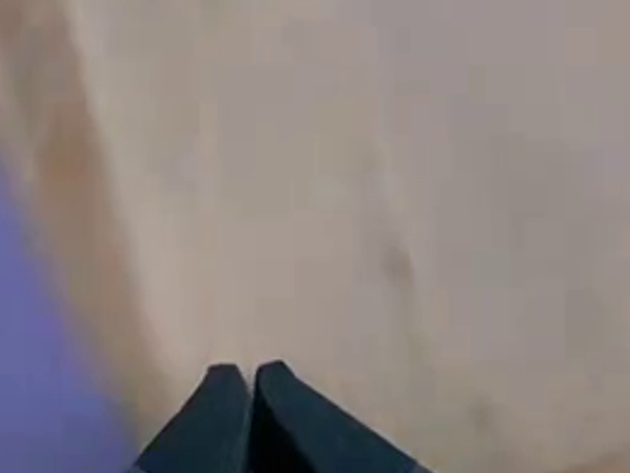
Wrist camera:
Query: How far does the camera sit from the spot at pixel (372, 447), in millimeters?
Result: 80 millimeters
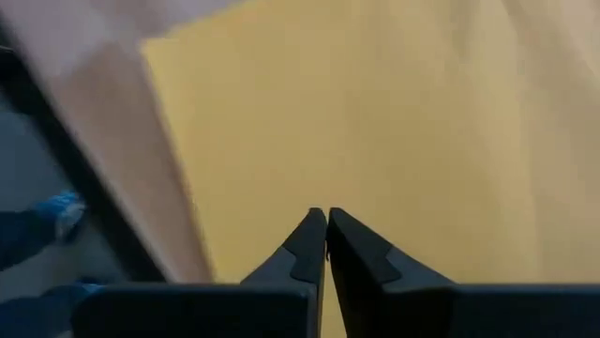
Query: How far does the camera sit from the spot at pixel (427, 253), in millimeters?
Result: 149 millimeters
